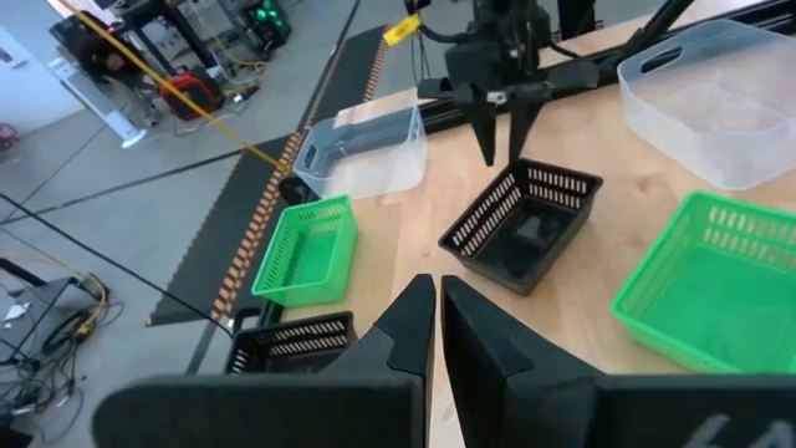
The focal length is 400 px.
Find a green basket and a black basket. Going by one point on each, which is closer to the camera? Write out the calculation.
Green basket: at (305, 268), depth ~ 57.0 cm
Black basket: at (520, 223), depth ~ 48.9 cm
Compare the depths: 48.9 < 57.0
Answer: black basket
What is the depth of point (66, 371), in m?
2.052
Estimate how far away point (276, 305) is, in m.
0.528
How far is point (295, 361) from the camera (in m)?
0.466
